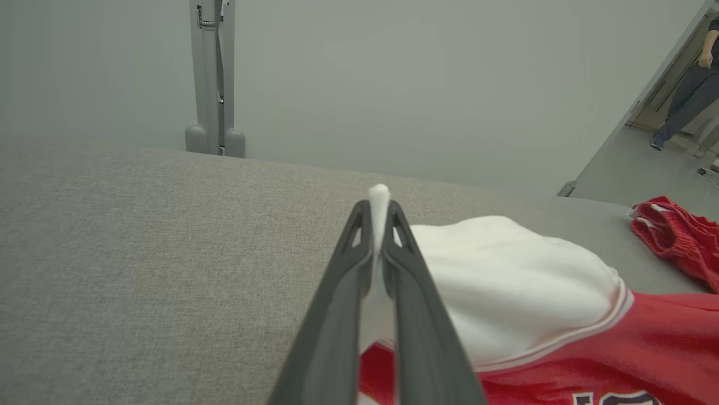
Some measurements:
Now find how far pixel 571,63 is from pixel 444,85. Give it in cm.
~28.8 cm
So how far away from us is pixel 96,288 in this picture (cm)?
~16.4 cm
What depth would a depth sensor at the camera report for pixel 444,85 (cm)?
~59.1 cm
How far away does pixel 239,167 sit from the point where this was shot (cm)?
~29.3 cm
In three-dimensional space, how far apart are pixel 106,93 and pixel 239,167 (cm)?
~38.5 cm
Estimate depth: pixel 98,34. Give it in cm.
~42.5 cm
